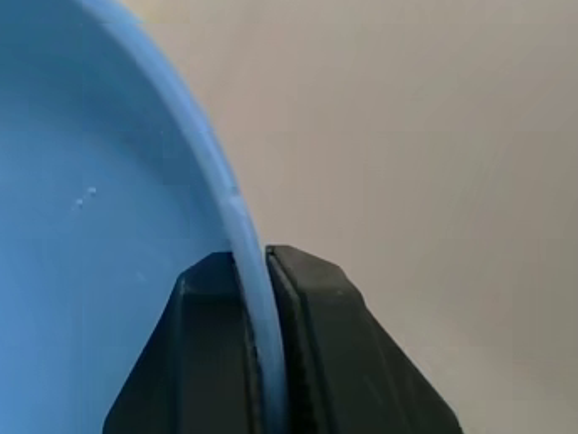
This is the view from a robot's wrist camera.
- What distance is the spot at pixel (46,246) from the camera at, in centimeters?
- 11.6 centimeters
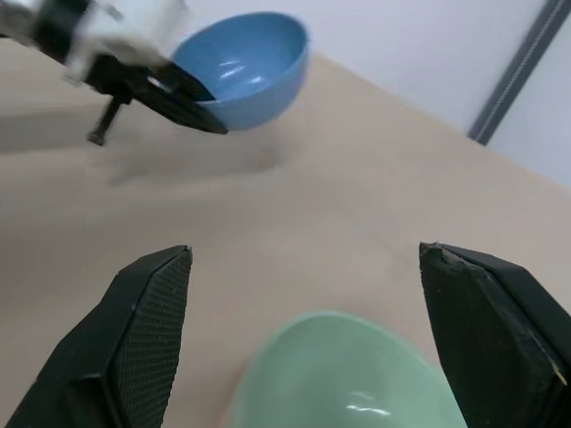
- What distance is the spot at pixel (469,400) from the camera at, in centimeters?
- 7.7 centimeters
